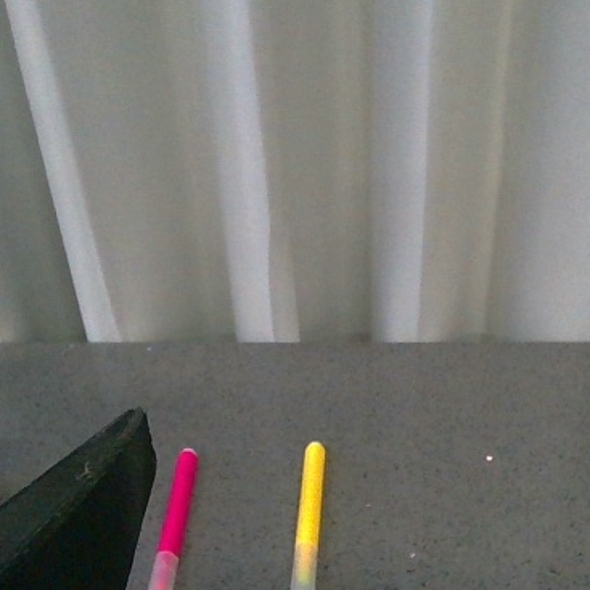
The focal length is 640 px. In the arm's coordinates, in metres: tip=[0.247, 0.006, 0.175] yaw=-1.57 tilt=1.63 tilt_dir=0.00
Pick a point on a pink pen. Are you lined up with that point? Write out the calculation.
Pink pen: at (171, 540)
Spot straight below the gripper: below the picture
Gap right in the picture ≈ -0.137 m
Gap up in the picture ≈ 0.220 m
Picture right, in the arm's axes = (cos(yaw), sin(yaw)) = (cos(-1.57), sin(-1.57)) = (0.001, -1.000)
Picture up, in the arm's axes = (-sin(yaw), cos(yaw)) = (1.000, 0.001)
Move = gap right × picture right + gap up × picture up = -0.137 × (0.001, -1.000) + 0.220 × (1.000, 0.001) = (0.220, 0.137) m
Goal = tip + move = (0.247, 0.006) + (0.220, 0.137) = (0.467, 0.143) m
Length of the move = √(0.220² + 0.137²) = 0.259 m
Lined up (within 0.02 m)? 0.259 ≥ 0.02, so no
